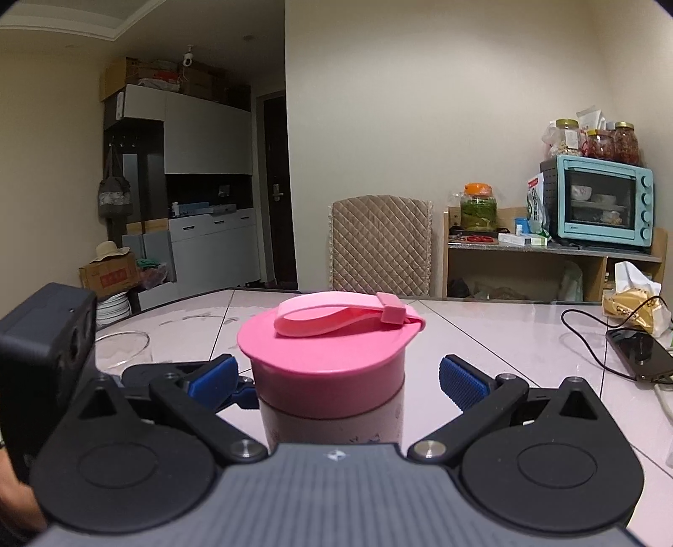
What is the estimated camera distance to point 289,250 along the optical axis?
128.31 inches

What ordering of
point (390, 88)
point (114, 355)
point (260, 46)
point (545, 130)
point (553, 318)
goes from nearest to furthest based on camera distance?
point (114, 355), point (553, 318), point (545, 130), point (390, 88), point (260, 46)

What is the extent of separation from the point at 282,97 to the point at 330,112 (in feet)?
6.47

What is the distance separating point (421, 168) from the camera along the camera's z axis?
4.142 ft

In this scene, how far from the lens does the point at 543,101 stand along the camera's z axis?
968mm

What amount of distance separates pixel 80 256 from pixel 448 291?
2376 mm

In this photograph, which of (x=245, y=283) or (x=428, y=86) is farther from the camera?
(x=245, y=283)

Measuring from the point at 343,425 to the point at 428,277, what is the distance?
3.766 ft

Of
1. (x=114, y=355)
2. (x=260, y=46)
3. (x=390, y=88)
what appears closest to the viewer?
(x=114, y=355)

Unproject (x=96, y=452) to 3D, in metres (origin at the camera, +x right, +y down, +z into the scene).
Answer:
(-0.049, 0.034, 0.042)

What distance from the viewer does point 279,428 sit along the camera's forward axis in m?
0.15

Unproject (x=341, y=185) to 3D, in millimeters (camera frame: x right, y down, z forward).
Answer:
(15, -462, 1414)

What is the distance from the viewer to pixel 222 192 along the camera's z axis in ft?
9.70

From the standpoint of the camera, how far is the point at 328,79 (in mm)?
1290

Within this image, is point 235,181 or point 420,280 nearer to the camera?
point 420,280

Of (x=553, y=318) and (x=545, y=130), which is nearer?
(x=553, y=318)

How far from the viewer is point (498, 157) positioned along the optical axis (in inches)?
44.28

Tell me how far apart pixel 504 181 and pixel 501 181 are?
0.02m

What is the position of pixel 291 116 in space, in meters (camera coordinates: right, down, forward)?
(-0.236, -0.846, 1.407)

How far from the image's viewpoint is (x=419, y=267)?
1.22 metres

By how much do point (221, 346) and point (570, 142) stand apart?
3.927 feet

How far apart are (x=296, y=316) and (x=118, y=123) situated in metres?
2.49

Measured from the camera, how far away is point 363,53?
3.911ft
